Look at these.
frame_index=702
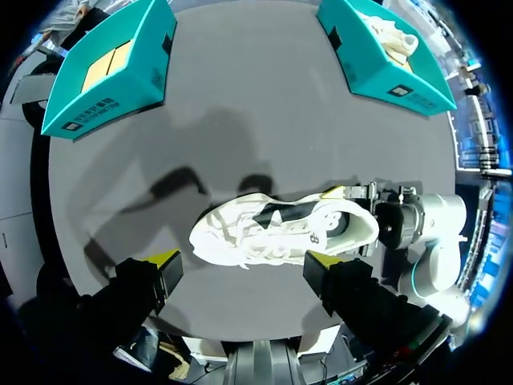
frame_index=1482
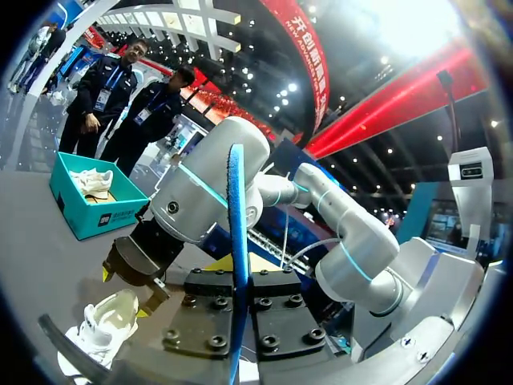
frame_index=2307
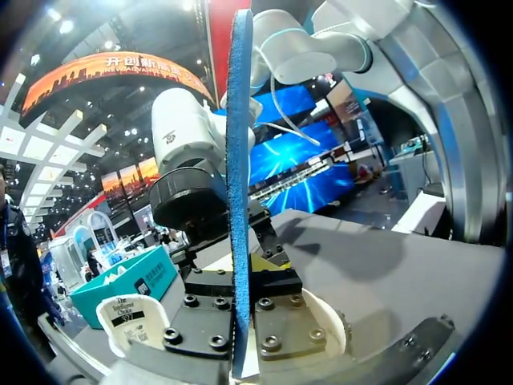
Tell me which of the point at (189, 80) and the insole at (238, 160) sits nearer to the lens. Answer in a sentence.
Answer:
Between the point at (189, 80) and the insole at (238, 160), the one closer to the camera is the insole at (238, 160).
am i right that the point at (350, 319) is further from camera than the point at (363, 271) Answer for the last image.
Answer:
no
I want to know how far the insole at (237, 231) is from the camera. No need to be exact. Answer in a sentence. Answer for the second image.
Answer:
The z-distance from the camera to the insole at (237, 231) is 3 inches.
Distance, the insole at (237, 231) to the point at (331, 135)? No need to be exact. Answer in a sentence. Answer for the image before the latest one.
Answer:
The insole at (237, 231) and the point at (331, 135) are 194 inches apart.
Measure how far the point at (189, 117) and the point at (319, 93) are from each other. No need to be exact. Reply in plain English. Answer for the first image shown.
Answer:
Straight-line distance, the point at (189, 117) to the point at (319, 93): 10 inches.
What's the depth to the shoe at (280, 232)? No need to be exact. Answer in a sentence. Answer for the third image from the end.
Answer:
The shoe at (280, 232) appears at a camera distance of 8 inches.
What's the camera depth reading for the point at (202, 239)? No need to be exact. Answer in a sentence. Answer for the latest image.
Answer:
The distance from the camera to the point at (202, 239) is 8 inches.
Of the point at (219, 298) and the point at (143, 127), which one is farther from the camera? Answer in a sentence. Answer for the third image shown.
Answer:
Measured from the camera, the farther of the point at (143, 127) and the point at (219, 298) is the point at (143, 127).
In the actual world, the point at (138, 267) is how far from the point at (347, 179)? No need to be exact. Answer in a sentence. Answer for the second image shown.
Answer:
The 3D distance between the point at (138, 267) and the point at (347, 179) comes to 268 inches.
